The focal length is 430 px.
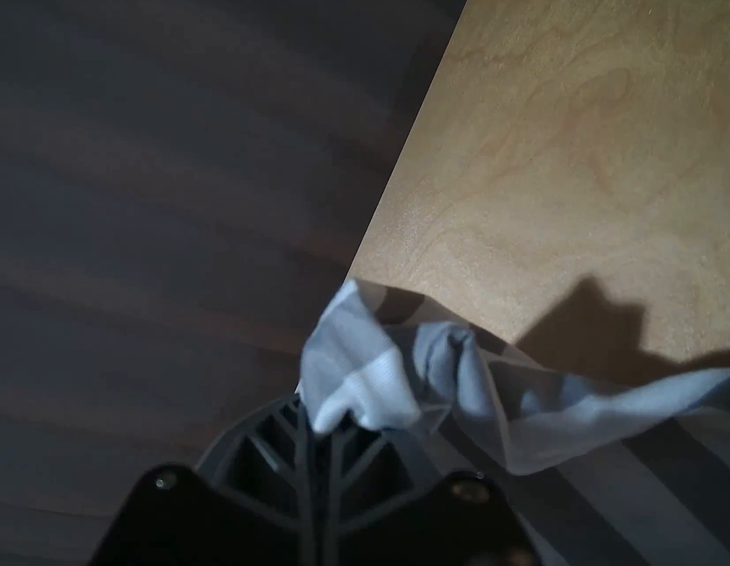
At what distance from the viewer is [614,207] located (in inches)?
6.43

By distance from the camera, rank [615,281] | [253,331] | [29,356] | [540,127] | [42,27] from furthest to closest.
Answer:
[253,331], [29,356], [42,27], [540,127], [615,281]

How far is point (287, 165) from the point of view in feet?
2.474

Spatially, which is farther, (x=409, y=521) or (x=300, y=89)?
(x=300, y=89)

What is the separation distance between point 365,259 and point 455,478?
0.208m

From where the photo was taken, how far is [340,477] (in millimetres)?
86

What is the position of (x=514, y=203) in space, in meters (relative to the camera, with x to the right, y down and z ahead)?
(0.070, -0.037, 0.201)

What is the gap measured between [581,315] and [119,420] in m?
0.861

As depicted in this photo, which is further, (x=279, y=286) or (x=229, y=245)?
(x=279, y=286)

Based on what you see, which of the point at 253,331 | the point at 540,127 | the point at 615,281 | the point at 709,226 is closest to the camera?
the point at 709,226

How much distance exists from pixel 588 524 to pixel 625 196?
0.377 feet

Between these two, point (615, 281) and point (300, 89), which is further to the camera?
point (300, 89)

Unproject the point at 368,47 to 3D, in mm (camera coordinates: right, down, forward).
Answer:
(11, -422, 744)

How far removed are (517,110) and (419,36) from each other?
2.259 feet

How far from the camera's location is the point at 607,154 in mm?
170

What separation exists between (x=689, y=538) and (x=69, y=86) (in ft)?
2.509

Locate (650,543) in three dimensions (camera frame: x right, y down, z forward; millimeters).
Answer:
(79, 71, 107)

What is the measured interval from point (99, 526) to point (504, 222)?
3.474 feet

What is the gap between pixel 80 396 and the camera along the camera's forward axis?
71.5 cm

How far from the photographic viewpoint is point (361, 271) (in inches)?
10.99

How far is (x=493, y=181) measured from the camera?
0.214 meters

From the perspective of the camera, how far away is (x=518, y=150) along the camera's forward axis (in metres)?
0.207

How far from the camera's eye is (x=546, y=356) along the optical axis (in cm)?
17.1
